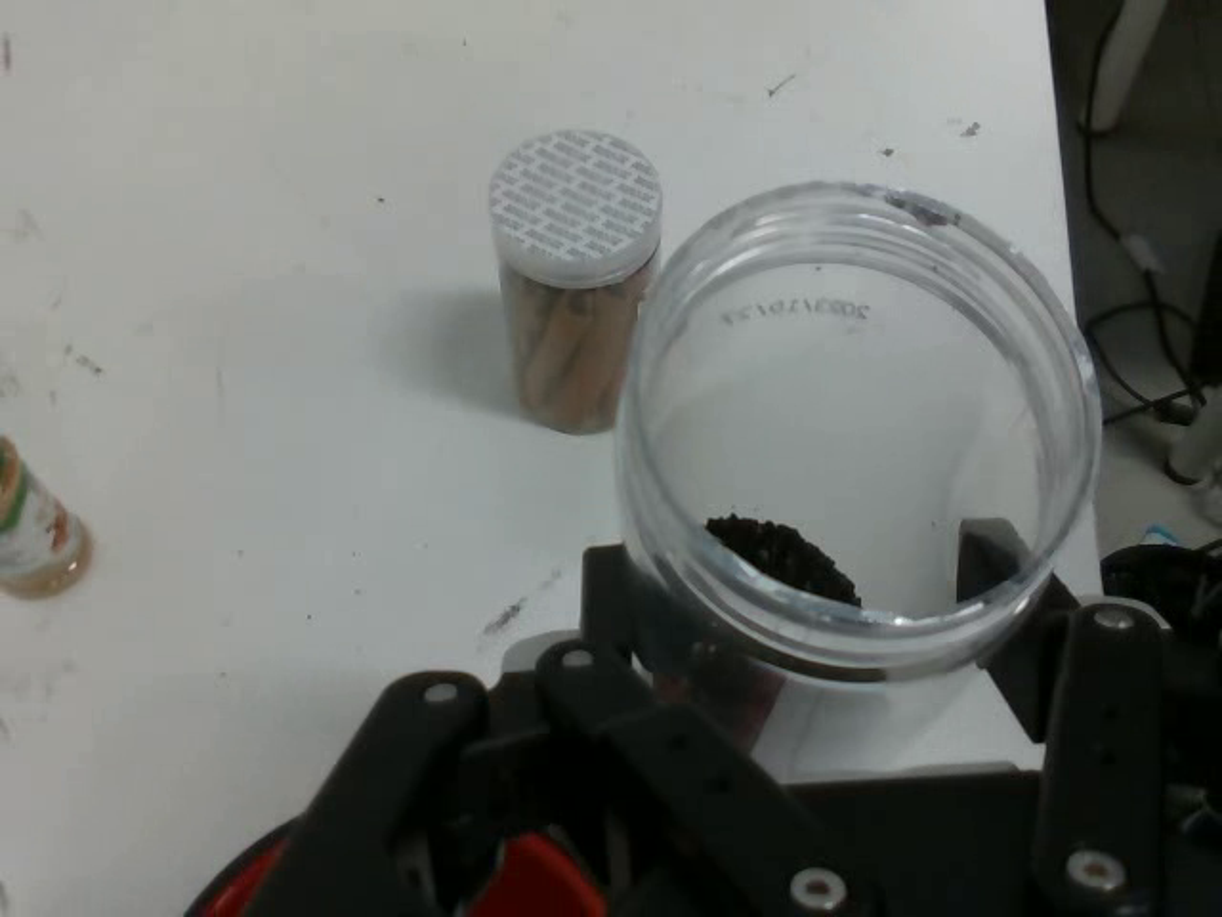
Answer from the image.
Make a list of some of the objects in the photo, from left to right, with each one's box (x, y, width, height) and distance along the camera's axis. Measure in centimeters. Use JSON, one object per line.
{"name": "small glass bottle", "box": [0, 437, 92, 161], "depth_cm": 44.7}
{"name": "jar of cinnamon sticks", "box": [491, 130, 170, 304], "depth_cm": 41.4}

